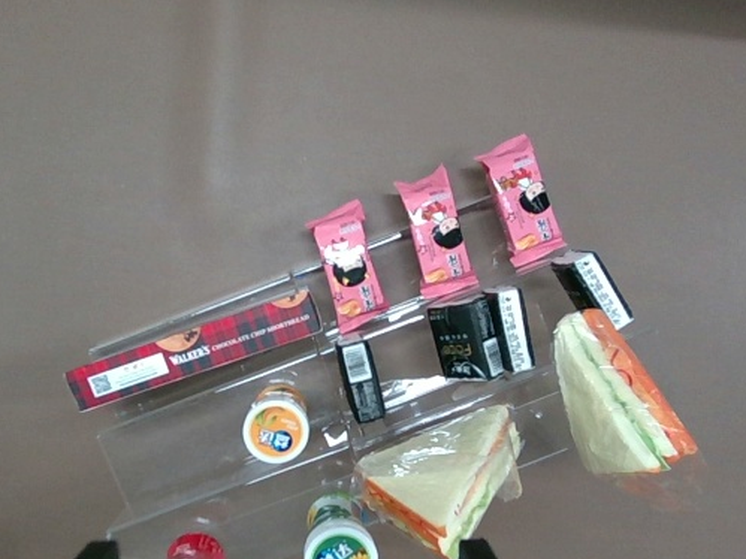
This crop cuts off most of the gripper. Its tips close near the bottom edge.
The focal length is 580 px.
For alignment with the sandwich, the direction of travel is right.
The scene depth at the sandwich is 42.6 cm.
